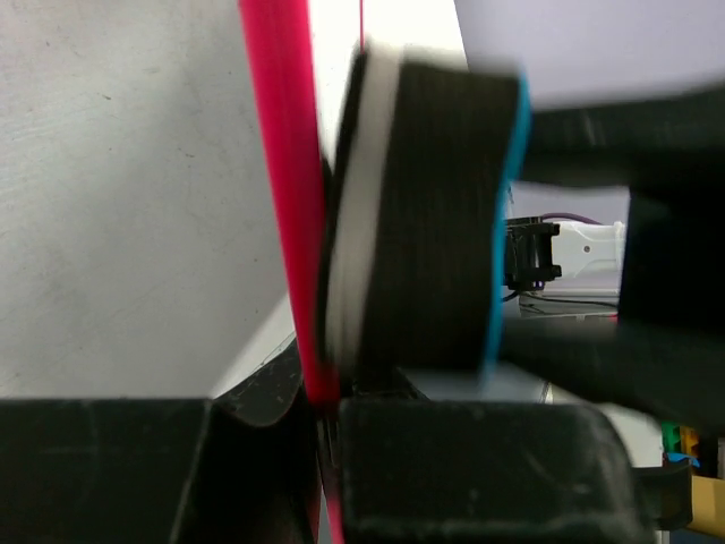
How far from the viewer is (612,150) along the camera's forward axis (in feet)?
0.208

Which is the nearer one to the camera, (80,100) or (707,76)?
(80,100)

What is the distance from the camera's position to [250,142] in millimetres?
332

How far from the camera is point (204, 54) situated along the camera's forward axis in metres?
0.301

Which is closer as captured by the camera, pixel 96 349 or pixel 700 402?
pixel 700 402

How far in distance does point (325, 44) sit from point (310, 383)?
39.8 centimetres

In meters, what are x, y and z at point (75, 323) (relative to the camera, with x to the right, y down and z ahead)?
(-0.147, 0.025, 0.232)

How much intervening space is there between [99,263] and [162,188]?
6.1cm

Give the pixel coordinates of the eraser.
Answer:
(429,217)

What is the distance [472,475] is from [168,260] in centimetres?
27.6

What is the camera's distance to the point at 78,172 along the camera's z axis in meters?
0.235

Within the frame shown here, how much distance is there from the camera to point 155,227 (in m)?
0.270

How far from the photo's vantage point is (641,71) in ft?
2.069

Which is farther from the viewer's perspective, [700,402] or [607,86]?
[607,86]

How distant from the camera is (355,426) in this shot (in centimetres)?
3.9

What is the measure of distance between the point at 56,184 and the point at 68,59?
0.068 meters

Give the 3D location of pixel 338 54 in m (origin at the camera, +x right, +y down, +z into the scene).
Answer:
(-0.015, -0.210, 0.420)

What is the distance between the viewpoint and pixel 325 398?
0.269ft
